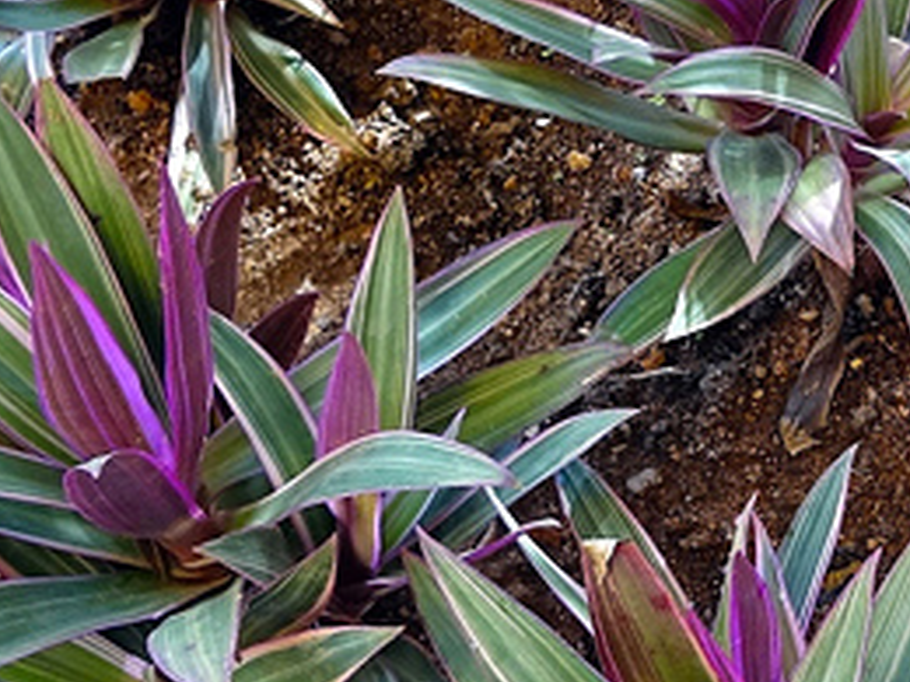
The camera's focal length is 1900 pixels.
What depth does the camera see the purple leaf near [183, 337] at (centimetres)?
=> 98.1 cm
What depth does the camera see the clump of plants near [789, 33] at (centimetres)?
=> 114.3 cm
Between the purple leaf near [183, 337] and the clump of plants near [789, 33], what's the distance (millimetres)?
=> 400 mm
